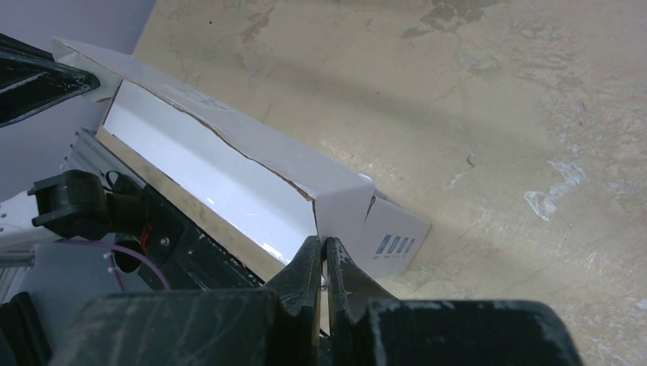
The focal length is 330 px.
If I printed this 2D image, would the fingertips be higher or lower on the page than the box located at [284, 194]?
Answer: In the 2D image, the fingertips appear lower than the box located at [284, 194].
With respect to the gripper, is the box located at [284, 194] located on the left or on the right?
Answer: I'd say left.
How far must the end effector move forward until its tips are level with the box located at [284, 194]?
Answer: The box located at [284, 194] is 1.8 in ahead.
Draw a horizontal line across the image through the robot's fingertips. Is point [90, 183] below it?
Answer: No.
